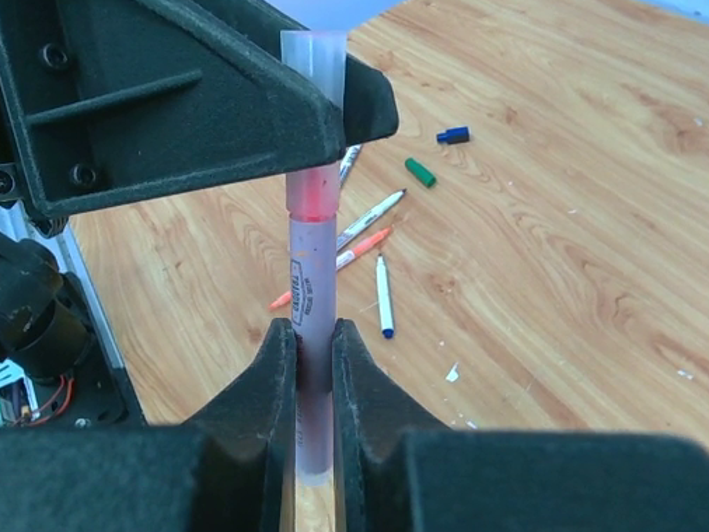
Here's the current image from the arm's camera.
Comparing point (81,409) with point (108,114), the nearer to the camera is point (108,114).
Comparing point (273,23) with point (384,335), the nearer to the camera is point (273,23).
Comparing point (194,101) with point (244,290), the nearer to the camera is point (194,101).
Point (708,77) has a depth from the camera of 564 mm.
Straight-line distance, point (708,77) to point (108,114): 622 mm.
The Euclidean distance from point (81,409) to point (194,101) measures 429 mm.
